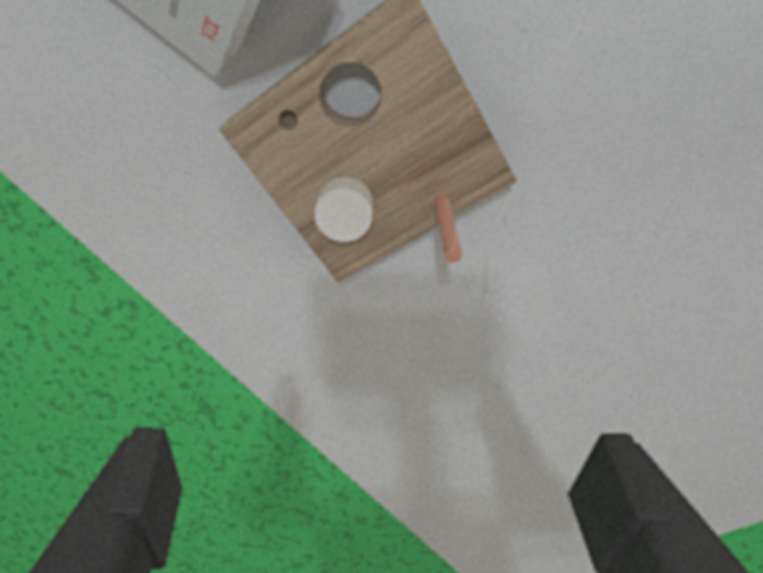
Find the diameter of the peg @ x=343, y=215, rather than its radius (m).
0.021

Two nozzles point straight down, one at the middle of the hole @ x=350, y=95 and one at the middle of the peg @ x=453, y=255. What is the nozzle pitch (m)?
0.051

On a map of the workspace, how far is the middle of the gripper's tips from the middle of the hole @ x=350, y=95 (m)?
0.036

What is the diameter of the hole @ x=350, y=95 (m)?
0.022

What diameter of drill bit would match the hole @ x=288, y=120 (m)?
0.007

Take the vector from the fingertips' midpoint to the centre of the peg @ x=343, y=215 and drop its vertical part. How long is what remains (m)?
0.015

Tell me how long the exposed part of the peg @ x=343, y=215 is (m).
0.011

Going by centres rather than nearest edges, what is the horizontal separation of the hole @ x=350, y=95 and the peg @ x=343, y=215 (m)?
0.040

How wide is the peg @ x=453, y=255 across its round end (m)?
0.005

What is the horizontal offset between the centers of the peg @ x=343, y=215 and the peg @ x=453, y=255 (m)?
0.037

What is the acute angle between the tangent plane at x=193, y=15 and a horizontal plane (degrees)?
47

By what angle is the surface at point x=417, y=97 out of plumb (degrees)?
90

